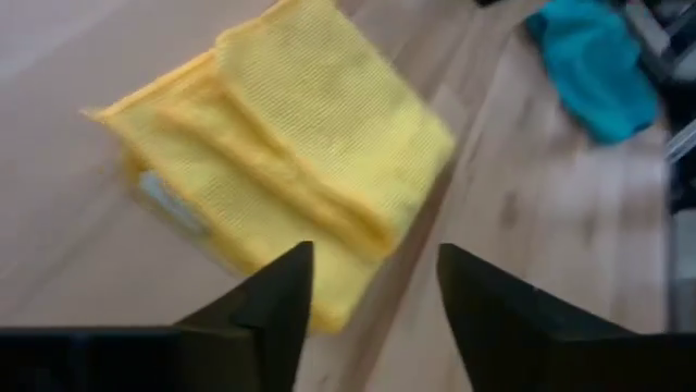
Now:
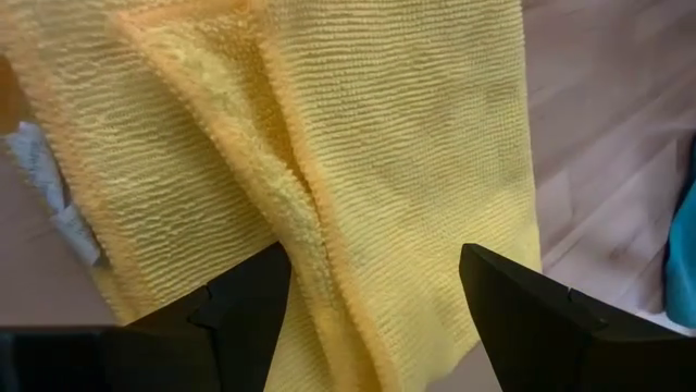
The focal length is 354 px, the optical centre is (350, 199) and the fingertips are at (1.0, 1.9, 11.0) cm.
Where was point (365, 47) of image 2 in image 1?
[273, 71]
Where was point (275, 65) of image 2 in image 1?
[236, 99]
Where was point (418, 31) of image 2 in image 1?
[295, 51]
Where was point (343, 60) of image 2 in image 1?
[266, 82]
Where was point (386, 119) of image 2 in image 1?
[305, 101]
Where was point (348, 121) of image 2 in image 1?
[285, 110]
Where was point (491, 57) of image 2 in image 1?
[341, 45]
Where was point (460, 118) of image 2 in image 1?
[346, 82]
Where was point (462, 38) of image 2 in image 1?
[320, 43]
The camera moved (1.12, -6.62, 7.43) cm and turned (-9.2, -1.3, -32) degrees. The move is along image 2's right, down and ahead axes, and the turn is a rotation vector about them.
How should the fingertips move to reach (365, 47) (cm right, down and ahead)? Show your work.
Same point in image 1: (273, 71)
Lens distortion: small
Corrected for the turn = (273, 71) rotated by (9.2, 1.3, 32) degrees = (377, -16)
Parallax in y = -16 - 47 = -63 px
Pixels from centre = -16 - 199 = -215 px
Depth = (focal length * move down - pixels from centre * move ahead) / parallax = (354 * (-6.62) - (-215) * 7.43) / (-63) = (-2343.48 - (-1597.45)) / (-63) = -746.03 / (-63) = 11.8 cm
Right of the camera = (x - centre x) * depth / focal length = (365 - 350) * 11.8 / 354 = 0.5 cm
Down from the camera = (y - centre y) * depth / focal length = (47 - 199) * 11.8 / 354 = -5.1 cm
From the fingertips = (right, down, depth) - fingertips = (0.5, -5.1, 11.8) - (1.0, 1.9, 11.0) = (-0.5, -7.0, 0.8) cm
Is that point where the fingertips would close? no
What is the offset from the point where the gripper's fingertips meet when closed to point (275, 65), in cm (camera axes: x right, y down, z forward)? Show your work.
Same point in image 1: (236, 99)
Lens distortion: small
Corrected for the turn = (236, 99) rotated by (9.2, 1.3, 32) degrees = (327, -10)
Parallax in y = -10 - 65 = -75 px
Pixels from centre = -10 - 199 = -209 px
Depth = (focal length * move down - pixels from centre * move ahead) / parallax = (354 * (-6.62) - (-209) * 7.43) / (-75) = (-2343.48 - (-1552.87)) / (-75) = -790.61 / (-75) = 10.5 cm
Right of the camera = (x - centre x) * depth / focal length = (275 - 350) * 10.5 / 354 = -2.2 cm
Down from the camera = (y - centre y) * depth / focal length = (65 - 199) * 10.5 / 354 = -4.0 cm
From the fingertips = (right, down, depth) - fingertips = (-2.2, -4.0, 10.5) - (1.0, 1.9, 11.0) = (-3.2, -5.9, -0.5) cm
Is that point where the fingertips would close? no
